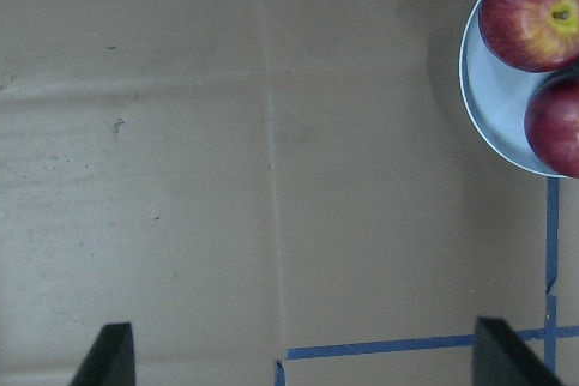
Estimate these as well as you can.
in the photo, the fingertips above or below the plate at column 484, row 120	Below.
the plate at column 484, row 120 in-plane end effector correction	Right 6.6 inches, up 1.6 inches.
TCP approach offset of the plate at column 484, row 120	11.3 inches.
